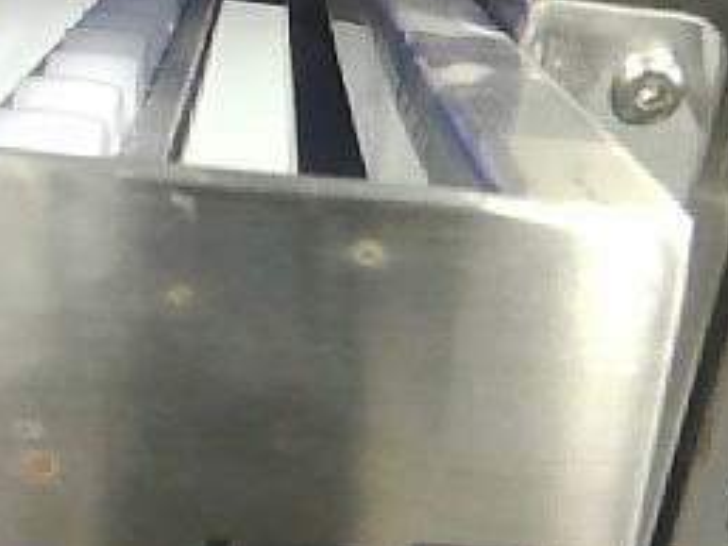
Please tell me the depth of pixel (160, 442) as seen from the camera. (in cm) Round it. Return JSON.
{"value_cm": 15}

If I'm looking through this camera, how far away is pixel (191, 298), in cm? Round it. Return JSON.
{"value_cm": 15}

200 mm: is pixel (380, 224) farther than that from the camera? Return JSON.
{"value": false}

